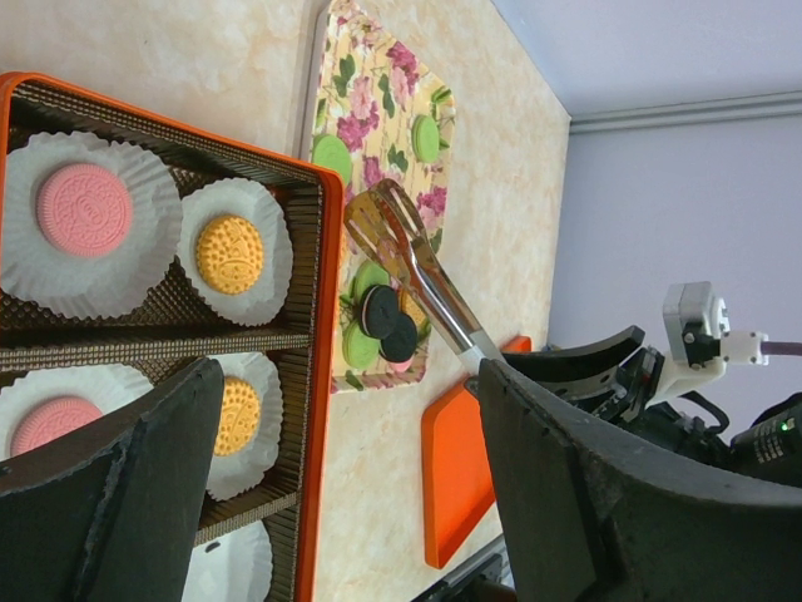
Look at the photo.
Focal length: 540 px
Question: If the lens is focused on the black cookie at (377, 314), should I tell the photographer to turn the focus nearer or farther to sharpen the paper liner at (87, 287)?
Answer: nearer

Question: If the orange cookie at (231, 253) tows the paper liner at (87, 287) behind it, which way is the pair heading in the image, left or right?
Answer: right

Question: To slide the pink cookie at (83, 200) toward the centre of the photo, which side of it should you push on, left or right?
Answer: left

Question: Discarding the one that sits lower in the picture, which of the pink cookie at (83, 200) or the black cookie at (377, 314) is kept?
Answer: the pink cookie

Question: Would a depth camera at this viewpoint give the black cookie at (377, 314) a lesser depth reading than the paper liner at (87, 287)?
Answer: no

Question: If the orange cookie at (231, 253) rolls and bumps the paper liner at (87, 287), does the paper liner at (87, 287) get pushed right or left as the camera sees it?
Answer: left

